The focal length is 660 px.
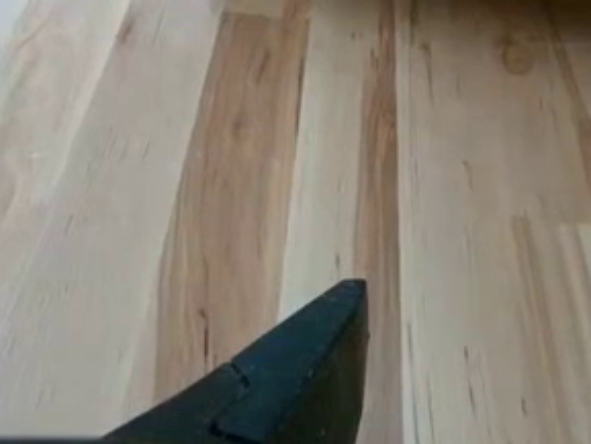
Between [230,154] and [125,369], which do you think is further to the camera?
[230,154]

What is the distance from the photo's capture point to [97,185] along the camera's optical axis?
27.7 centimetres

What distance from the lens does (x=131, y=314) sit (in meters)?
0.244

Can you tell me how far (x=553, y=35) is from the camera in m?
0.349

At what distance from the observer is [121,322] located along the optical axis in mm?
242

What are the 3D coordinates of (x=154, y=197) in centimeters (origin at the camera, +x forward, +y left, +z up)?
(27.4, 5.3, 1.0)

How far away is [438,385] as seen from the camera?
0.229 m

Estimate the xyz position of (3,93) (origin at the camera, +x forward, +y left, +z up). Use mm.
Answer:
(304, 120, 54)

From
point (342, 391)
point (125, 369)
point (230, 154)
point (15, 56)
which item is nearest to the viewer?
point (342, 391)

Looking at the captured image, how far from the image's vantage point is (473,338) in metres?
0.239

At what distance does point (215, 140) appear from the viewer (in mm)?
293

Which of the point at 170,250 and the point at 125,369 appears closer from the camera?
the point at 125,369

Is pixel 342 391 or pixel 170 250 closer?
pixel 342 391

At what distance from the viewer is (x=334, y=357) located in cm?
8.1

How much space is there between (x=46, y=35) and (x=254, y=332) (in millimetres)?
180

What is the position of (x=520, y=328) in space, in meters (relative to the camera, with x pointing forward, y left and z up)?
(0.242, -0.085, -0.041)

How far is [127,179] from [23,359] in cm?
7.8

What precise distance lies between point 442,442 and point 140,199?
14.6 centimetres

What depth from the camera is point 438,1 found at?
1.188 feet

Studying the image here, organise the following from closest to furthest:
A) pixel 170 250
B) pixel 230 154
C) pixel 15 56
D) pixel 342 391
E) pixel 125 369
pixel 342 391 < pixel 125 369 < pixel 170 250 < pixel 230 154 < pixel 15 56

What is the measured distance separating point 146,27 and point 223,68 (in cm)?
4.6

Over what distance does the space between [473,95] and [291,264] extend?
5.22 inches

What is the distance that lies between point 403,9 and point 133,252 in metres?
0.197
